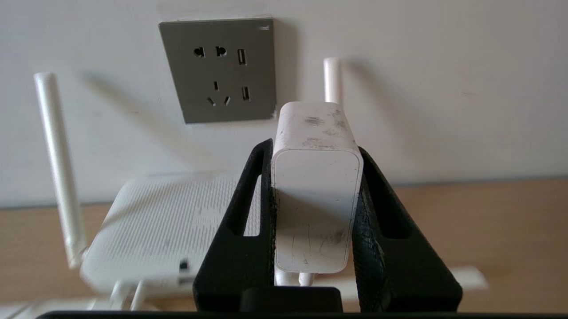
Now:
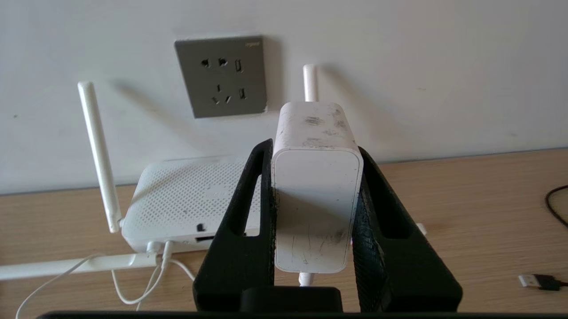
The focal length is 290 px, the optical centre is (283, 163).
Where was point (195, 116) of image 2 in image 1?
[186, 121]
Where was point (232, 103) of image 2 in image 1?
[232, 106]
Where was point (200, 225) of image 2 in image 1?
[184, 261]
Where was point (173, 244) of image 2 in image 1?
[147, 286]
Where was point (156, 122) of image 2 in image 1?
[138, 128]
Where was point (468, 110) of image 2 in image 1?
[520, 123]
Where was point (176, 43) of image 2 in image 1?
[162, 25]
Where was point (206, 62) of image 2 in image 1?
[200, 51]
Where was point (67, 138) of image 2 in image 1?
[27, 145]
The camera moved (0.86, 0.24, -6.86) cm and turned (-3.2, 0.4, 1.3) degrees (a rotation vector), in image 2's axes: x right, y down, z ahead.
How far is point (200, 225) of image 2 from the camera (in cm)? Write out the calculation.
Match in image 1: (184, 261)
Lens distortion: small
Corrected for the turn = (184, 261) rotated by (3.2, -0.4, -1.3) degrees = (186, 246)
Shift in y = 246 - 225 = 21 px
Pixels from centre = 246 - 163 = 83 px
Depth = (focal length * move down - pixels from centre * move ahead) / shift = (290 * 0.24 - 83 * (-6.86)) / 21 = (69.6 - (-569.38)) / 21 = 638.98 / 21 = 30.4 cm
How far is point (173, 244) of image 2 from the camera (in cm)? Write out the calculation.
Match in image 1: (147, 286)
Lens distortion: small
Corrected for the turn = (147, 286) rotated by (3.2, -0.4, -1.3) degrees = (150, 271)
Shift in y = 271 - 244 = 27 px
Pixels from centre = 271 - 163 = 108 px
Depth = (focal length * move down - pixels from centre * move ahead) / shift = (290 * 0.24 - 108 * (-6.86)) / 27 = (69.6 - (-740.88)) / 27 = 810.48 / 27 = 30.0 cm
